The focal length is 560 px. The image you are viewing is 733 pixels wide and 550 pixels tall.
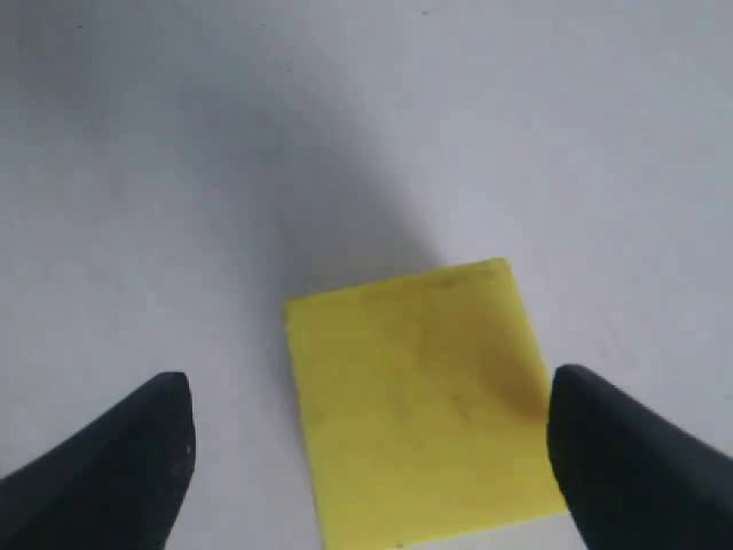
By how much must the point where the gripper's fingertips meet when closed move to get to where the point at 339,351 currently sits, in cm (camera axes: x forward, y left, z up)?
(1.4, 0.7, 1.1)

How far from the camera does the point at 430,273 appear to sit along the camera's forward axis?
137mm

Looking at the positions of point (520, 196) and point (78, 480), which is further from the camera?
point (520, 196)

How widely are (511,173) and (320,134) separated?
3.06 inches

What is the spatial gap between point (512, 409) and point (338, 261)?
99mm

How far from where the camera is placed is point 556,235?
213mm

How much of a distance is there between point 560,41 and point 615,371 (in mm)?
139

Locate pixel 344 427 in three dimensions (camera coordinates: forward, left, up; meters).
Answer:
(0.128, 0.005, -0.039)

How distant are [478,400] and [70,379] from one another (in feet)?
0.48

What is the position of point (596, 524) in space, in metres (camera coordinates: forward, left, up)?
(0.100, -0.041, -0.047)

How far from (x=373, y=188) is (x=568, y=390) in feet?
0.42

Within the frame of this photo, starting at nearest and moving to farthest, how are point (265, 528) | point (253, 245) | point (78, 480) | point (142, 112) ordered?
1. point (78, 480)
2. point (265, 528)
3. point (253, 245)
4. point (142, 112)

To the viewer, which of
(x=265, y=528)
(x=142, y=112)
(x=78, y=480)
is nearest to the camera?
(x=78, y=480)

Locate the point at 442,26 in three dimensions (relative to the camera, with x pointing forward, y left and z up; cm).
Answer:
(24.6, -3.4, 9.9)

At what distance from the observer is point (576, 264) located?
0.684ft

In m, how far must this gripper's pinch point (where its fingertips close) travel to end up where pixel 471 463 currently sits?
0.03

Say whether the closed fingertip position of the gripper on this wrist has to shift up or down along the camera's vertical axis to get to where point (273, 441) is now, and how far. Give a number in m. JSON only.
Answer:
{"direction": "down", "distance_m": 0.029}

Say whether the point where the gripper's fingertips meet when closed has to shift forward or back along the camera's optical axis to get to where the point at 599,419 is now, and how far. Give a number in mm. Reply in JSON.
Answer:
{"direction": "back", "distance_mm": 23}

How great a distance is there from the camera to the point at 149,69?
24.1 centimetres

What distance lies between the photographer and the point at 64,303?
20.9cm

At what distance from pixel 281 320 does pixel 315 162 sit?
0.07m

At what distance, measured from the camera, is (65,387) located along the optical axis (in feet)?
0.65

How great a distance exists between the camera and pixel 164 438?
4.09 inches

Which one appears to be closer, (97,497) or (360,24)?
(97,497)

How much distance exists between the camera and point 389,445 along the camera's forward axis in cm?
12.7

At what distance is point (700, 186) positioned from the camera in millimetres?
218

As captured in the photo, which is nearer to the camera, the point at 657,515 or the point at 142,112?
the point at 657,515
